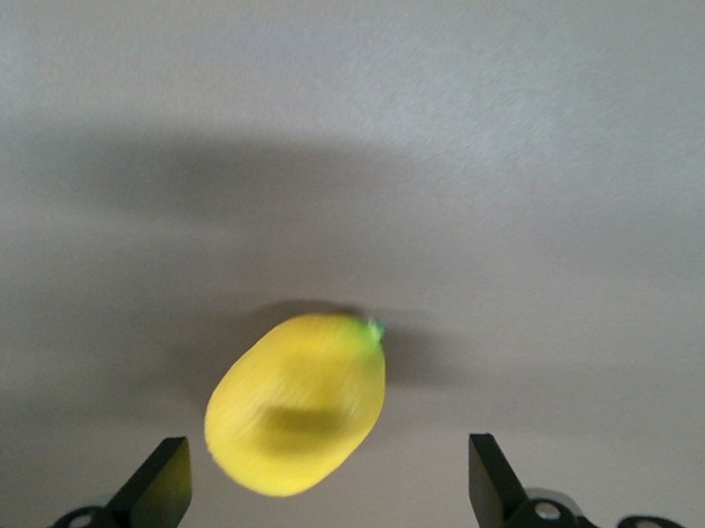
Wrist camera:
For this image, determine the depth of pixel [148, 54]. It's roughly 18.7 cm from the lens.
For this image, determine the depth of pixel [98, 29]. It's roughly 18.5 cm from the lens.
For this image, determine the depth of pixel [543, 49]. It's roughly 18.6 cm from the lens.
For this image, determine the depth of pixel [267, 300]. It's roughly 21.3 cm from the lens.
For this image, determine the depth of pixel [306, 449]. It's roughly 17.0 cm from the lens.
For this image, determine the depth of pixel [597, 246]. It's roughly 20.7 cm from the lens.
